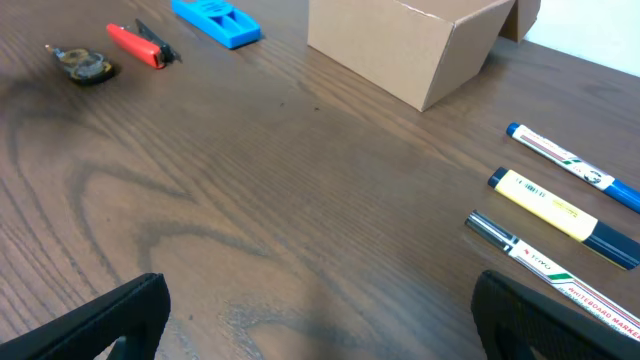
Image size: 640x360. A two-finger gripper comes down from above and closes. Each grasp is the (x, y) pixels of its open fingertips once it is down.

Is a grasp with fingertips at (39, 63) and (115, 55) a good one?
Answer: Yes

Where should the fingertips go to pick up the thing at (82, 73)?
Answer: [[54, 75], [111, 57]]

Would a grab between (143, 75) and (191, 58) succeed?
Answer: No

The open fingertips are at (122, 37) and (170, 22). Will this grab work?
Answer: No

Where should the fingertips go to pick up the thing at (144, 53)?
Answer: [[110, 54], [170, 34]]

